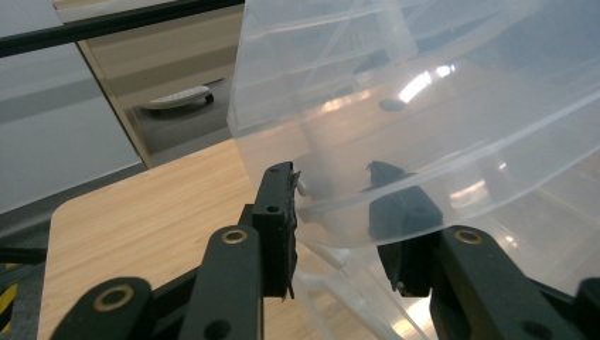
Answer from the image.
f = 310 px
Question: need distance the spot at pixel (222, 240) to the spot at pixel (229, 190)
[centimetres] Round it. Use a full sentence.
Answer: The direct distance between the spot at pixel (222, 240) and the spot at pixel (229, 190) works out to 36 cm.

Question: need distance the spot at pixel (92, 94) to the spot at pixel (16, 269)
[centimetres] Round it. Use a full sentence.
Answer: The direct distance between the spot at pixel (92, 94) and the spot at pixel (16, 269) works out to 69 cm.

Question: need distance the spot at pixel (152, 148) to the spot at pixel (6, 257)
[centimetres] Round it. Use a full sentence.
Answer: The direct distance between the spot at pixel (152, 148) and the spot at pixel (6, 257) works out to 75 cm.

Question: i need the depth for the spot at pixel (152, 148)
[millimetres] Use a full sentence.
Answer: The distance between the lens and the spot at pixel (152, 148) is 1623 mm.

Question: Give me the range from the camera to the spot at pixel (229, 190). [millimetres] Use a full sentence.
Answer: Along the camera's viewing axis, the spot at pixel (229, 190) is 421 mm out.

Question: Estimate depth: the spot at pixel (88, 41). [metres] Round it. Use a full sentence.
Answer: In this image, the depth of the spot at pixel (88, 41) is roughly 1.12 m.

